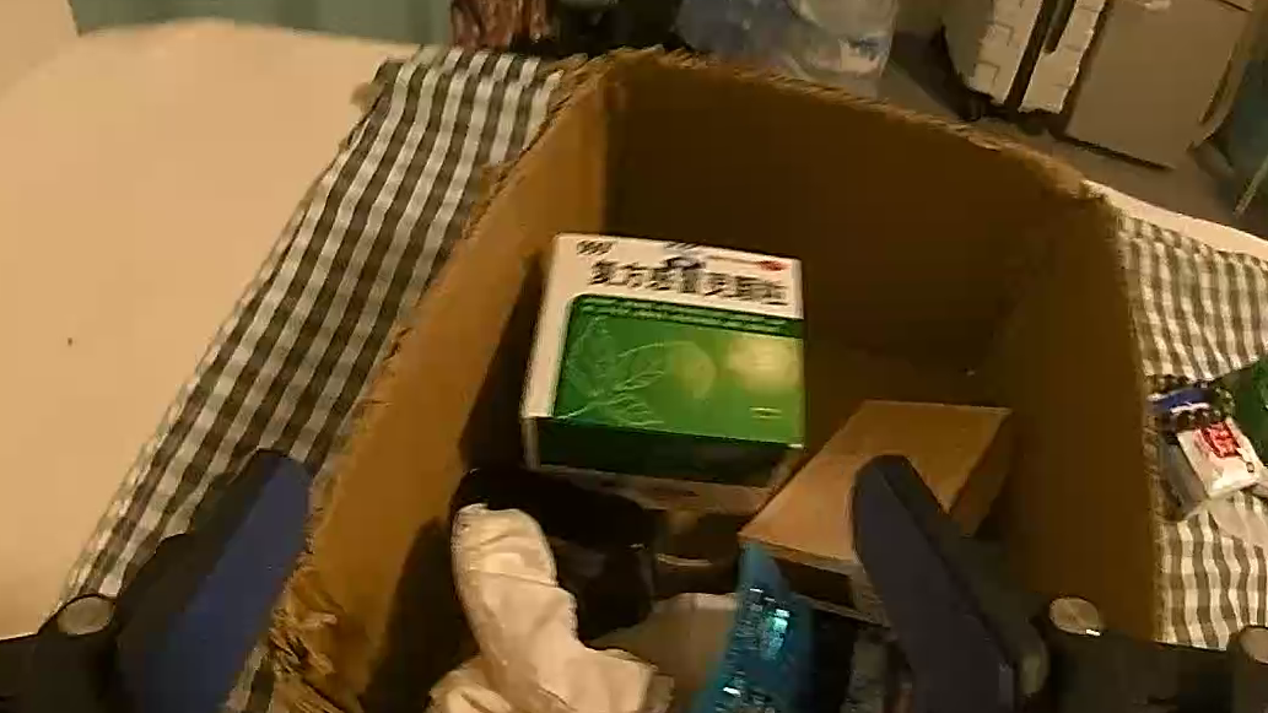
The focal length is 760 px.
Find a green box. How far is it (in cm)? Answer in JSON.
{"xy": [670, 367], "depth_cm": 24.3}
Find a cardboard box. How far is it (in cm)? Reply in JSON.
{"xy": [854, 177], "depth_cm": 30.0}
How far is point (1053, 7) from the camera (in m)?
1.40
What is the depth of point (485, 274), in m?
0.24
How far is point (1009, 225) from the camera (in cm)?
28.1
